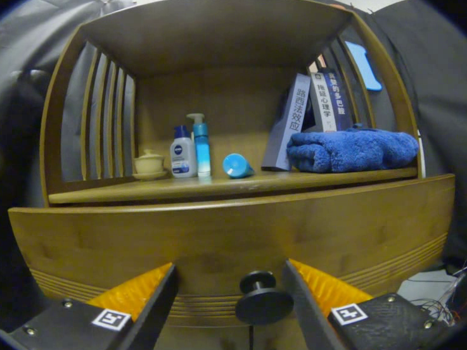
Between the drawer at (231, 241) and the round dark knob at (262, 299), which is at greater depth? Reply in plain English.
My answer is the drawer.
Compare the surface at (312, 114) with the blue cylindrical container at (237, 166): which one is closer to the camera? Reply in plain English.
Pretty sure it's the blue cylindrical container at (237, 166).
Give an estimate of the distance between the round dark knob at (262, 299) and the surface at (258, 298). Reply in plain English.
Approximately 0.003 meters.
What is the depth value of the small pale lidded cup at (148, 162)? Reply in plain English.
Maybe 0.446 meters.
